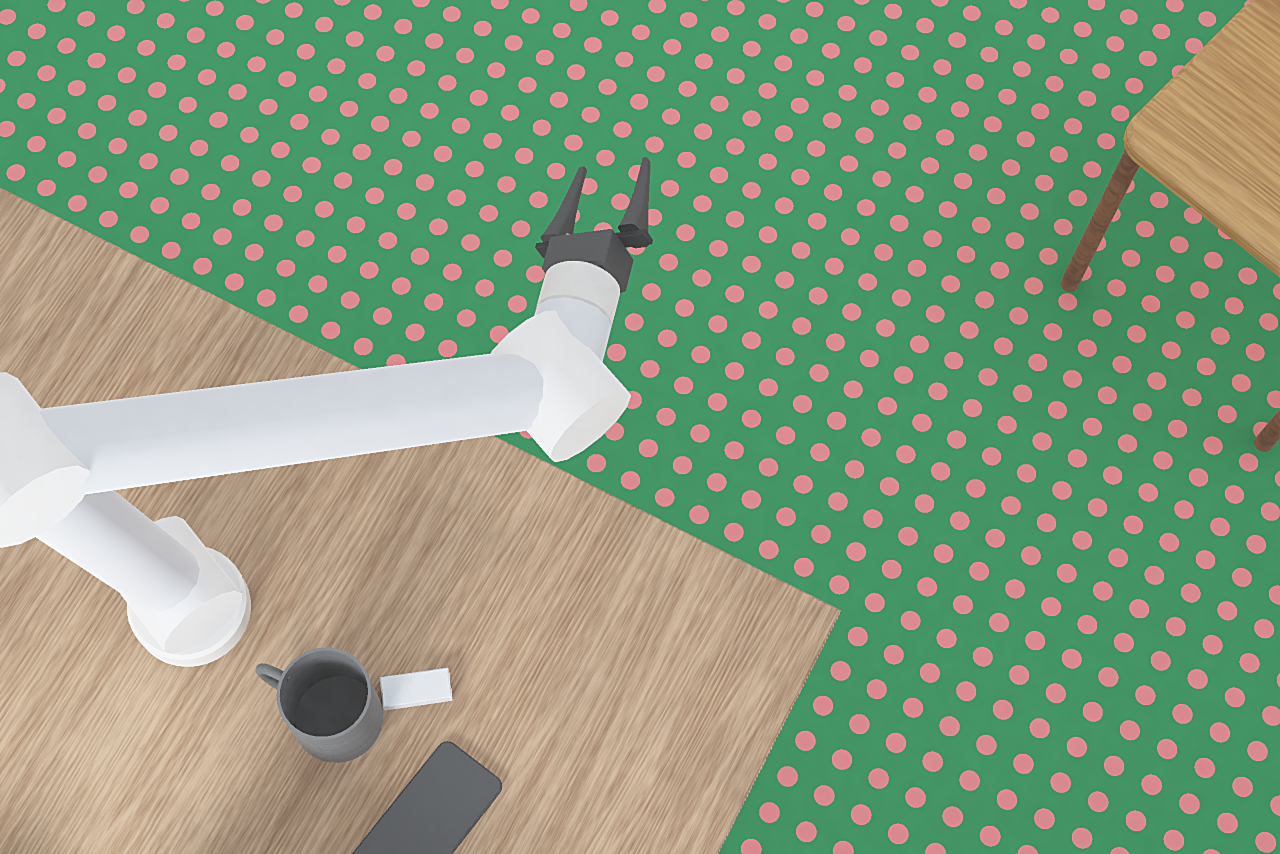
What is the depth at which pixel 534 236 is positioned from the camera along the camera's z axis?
3.150 meters

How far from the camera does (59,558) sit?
6.668 ft

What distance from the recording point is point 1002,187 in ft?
10.470

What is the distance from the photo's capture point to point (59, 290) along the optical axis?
2.138 metres

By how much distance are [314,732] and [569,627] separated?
27.0cm

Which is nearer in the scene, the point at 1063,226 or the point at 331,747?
the point at 331,747

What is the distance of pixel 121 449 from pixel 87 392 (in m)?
0.606

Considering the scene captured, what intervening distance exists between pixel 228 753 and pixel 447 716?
0.215 meters

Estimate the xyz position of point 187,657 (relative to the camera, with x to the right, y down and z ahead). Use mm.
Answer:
(-441, 225, 1964)

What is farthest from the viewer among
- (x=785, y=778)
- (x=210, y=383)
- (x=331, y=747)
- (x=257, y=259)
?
(x=257, y=259)

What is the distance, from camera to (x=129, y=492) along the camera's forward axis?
205.8cm

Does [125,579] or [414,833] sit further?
[414,833]

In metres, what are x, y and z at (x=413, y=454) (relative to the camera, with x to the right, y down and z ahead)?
(-0.234, 0.028, 2.077)

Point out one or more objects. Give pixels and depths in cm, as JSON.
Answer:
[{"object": "block", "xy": [416, 689], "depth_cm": 197.3}]

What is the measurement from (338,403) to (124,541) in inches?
9.47

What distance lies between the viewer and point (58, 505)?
151.9cm

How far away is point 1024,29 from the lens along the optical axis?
3.295 meters

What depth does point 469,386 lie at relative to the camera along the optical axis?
1.666m
